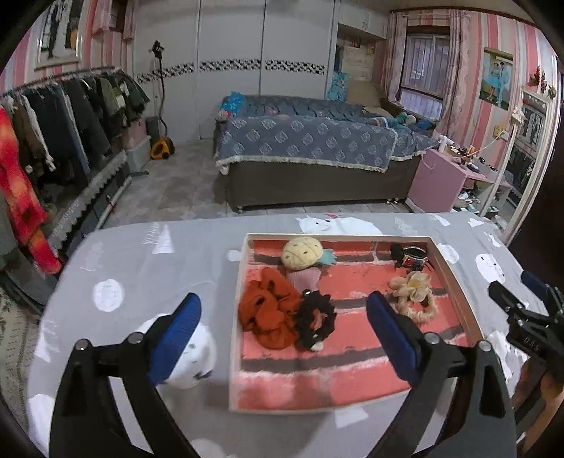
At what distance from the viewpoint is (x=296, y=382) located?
0.623 ft

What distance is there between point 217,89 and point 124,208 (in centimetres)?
212.4

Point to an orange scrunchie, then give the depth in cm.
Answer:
(266, 312), 20.4 cm

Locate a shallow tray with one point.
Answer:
(237, 317)

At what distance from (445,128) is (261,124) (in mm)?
2074

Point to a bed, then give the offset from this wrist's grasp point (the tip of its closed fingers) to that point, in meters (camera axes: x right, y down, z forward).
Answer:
(307, 148), offset (0.168, -0.589, 1.248)

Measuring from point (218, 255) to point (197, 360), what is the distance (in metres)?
0.164

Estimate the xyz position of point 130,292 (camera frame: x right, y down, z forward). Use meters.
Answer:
(-0.216, 0.088, 0.246)

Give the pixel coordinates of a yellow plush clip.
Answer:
(303, 254)

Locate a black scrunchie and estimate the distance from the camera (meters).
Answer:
[316, 322], 0.218 meters

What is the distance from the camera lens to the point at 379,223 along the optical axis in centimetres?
41.1

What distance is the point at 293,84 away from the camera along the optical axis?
2.713m

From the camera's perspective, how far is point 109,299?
22.8 centimetres

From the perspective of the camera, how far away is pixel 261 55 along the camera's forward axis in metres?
2.325

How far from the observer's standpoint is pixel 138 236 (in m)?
0.333

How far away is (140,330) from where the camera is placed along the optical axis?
0.683ft

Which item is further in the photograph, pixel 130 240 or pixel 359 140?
pixel 359 140

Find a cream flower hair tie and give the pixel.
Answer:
[412, 292]

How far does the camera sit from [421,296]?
24.2cm

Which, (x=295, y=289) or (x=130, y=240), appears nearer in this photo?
(x=295, y=289)

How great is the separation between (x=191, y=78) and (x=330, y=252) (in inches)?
129.71

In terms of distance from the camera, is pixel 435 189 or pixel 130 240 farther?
pixel 435 189

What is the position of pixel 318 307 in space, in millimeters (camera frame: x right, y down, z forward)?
(39, 84, 225)
